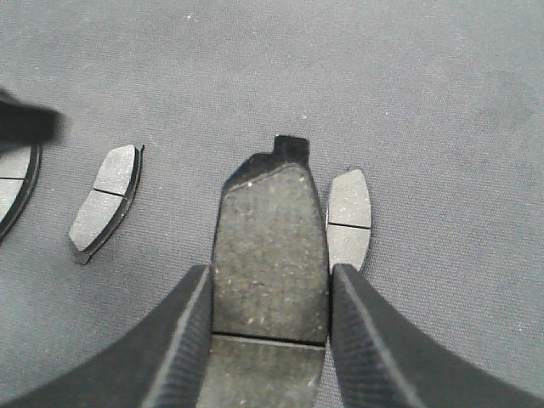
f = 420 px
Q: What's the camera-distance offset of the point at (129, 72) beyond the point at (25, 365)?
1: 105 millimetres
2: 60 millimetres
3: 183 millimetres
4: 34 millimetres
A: 1
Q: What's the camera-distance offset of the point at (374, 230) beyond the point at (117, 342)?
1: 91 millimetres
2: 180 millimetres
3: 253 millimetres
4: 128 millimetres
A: 3
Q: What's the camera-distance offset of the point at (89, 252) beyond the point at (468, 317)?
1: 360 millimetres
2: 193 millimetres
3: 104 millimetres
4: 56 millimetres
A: 4
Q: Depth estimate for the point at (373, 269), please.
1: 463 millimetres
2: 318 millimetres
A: 2
